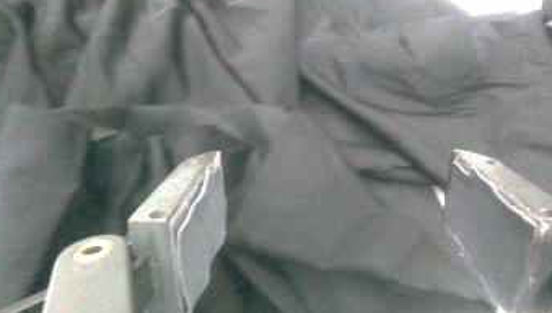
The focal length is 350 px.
Tell me the distance from the camera to point (x=500, y=287). Measure in inches. Answer: 2.7
Need depth of point (x=503, y=222) from the camera. Measure in inches. Answer: 2.8
From the camera's point of view, is point (x=168, y=196) or point (x=121, y=101) farther away? Answer: point (x=121, y=101)
